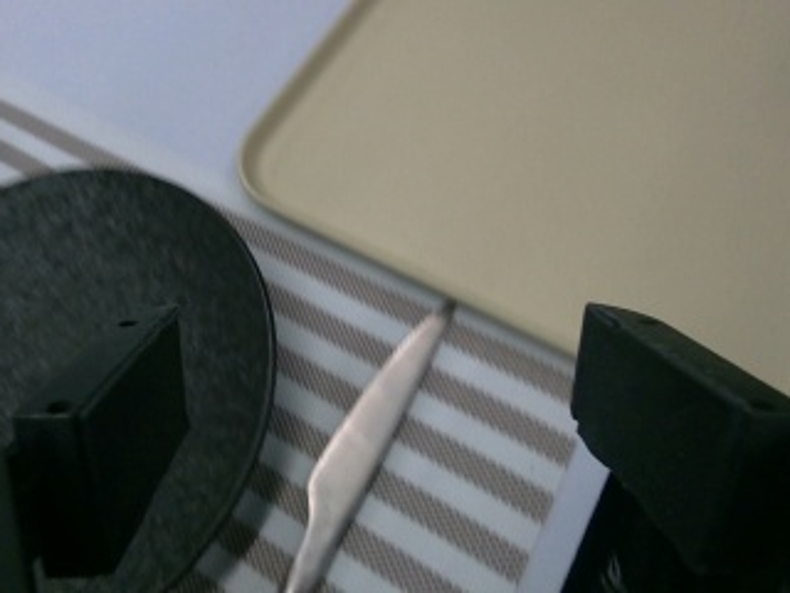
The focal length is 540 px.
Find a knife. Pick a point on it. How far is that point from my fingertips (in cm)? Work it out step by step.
Where the fingertips would meet: pixel (384, 332), depth: about 11.4 cm
Knife: pixel (359, 445), depth: about 21.3 cm
Forward = object depth - fingertip depth = 21.3 - 11.4 = 9.9 cm
Right of the fingertips: about -0.1 cm
Down from the fingertips: about 5.2 cm
Total distance = sqrt(forward^2 + right^2 + down^2) = sqrt(9.9^2 + (-0.1)^2 + 5.2^2) = 11.2 cm
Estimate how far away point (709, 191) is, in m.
0.23
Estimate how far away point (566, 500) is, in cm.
19.6
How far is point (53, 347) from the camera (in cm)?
24.4
